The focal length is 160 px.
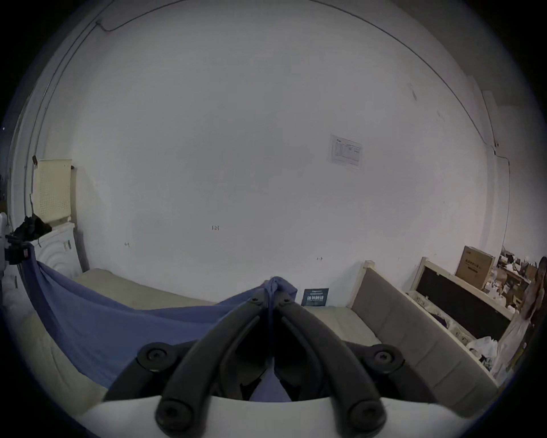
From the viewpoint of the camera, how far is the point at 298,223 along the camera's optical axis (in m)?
0.88

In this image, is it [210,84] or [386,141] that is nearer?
[210,84]

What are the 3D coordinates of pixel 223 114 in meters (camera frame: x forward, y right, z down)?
(0.718, -0.263, -0.555)

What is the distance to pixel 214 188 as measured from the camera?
0.79 meters

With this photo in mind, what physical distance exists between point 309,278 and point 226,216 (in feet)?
2.06

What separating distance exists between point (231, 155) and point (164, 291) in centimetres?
96.0

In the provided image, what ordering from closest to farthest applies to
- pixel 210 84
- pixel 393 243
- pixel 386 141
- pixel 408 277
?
pixel 210 84 → pixel 386 141 → pixel 393 243 → pixel 408 277

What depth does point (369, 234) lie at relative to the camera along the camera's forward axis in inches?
37.58

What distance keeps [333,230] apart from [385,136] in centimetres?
75.4

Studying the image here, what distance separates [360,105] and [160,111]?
1.23m

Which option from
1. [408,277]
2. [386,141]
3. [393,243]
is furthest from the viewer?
[408,277]

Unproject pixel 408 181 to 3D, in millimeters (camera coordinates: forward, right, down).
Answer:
(921, 1015, -287)

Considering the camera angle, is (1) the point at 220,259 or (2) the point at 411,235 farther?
(2) the point at 411,235

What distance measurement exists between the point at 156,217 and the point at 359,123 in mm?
1345

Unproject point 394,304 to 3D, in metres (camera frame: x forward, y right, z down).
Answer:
(0.589, 0.608, 0.426)

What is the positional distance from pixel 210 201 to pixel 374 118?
1.15 meters

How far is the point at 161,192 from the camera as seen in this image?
0.76 m

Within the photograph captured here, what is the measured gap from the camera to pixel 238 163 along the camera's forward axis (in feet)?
2.57

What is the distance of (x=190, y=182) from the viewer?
770 millimetres

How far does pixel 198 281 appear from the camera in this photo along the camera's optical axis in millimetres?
875

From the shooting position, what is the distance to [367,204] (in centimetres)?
91.2

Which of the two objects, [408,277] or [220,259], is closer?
[220,259]

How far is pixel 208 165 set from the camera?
76.5cm
